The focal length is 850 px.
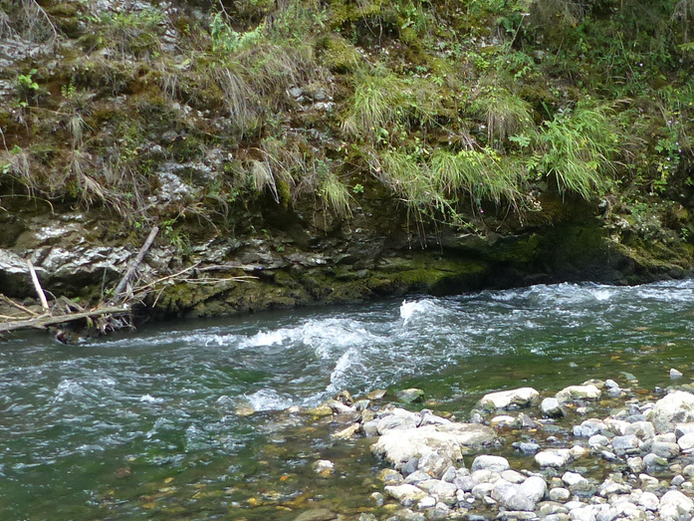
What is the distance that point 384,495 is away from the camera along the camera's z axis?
4705 mm

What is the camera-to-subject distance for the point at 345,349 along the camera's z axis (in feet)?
25.1

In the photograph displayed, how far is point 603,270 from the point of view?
10035 mm

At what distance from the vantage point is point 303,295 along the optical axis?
951 cm

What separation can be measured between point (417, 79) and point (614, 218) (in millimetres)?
2911

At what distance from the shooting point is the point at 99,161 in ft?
29.6

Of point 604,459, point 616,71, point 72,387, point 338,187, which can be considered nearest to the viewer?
point 604,459

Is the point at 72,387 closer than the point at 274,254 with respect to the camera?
Yes

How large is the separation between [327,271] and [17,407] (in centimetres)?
378

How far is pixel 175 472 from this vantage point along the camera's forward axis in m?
5.28

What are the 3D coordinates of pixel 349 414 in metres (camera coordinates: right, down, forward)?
(0.05, 1.06, 6.01)

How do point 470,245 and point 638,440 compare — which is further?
point 470,245

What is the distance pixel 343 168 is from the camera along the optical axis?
9250mm

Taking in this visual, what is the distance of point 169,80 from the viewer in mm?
9426

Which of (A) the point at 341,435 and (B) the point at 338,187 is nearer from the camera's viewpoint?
(A) the point at 341,435

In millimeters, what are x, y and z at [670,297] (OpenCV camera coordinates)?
(3635, 420, 9111)

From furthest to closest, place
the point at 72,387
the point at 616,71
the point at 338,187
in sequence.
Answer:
the point at 616,71, the point at 338,187, the point at 72,387

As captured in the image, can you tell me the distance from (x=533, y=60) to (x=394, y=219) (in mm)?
3074

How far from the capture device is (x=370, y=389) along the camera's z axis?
6.53 m

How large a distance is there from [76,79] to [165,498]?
18.8ft

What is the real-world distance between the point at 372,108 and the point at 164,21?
2570mm

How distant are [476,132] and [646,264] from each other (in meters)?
2.70

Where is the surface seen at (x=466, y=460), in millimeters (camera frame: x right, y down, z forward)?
(723, 1181, 5050)
